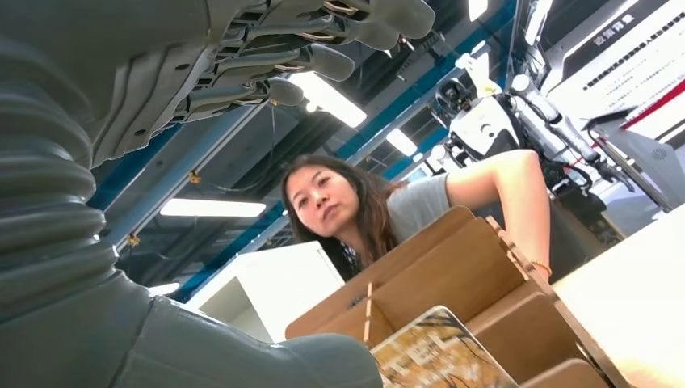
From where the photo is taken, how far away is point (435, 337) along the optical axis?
0.105m

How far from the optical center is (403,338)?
4.19 inches

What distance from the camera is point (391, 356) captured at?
0.353 ft

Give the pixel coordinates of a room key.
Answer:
(440, 356)
